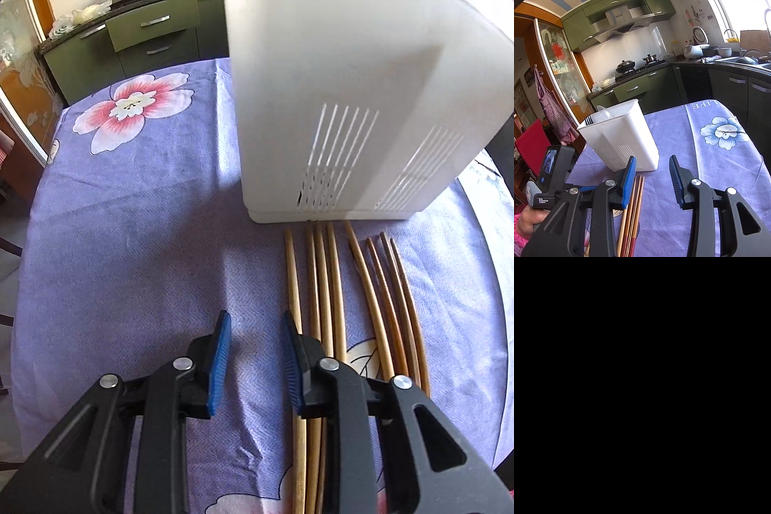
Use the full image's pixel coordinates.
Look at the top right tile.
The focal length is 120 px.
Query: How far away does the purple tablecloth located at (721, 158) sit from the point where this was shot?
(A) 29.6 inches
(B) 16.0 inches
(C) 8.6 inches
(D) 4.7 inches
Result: (C) 8.6 inches
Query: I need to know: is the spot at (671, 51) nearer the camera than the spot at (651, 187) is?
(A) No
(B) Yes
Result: (A) No
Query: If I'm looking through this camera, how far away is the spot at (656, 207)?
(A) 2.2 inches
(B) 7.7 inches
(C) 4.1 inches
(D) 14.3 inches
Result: (B) 7.7 inches
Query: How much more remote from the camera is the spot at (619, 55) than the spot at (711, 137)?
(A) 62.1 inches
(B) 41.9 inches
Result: (A) 62.1 inches
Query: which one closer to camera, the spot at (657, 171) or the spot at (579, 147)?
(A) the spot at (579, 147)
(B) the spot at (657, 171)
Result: (B) the spot at (657, 171)
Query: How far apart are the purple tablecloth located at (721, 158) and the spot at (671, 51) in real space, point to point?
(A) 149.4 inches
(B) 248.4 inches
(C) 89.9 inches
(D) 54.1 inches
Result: (C) 89.9 inches
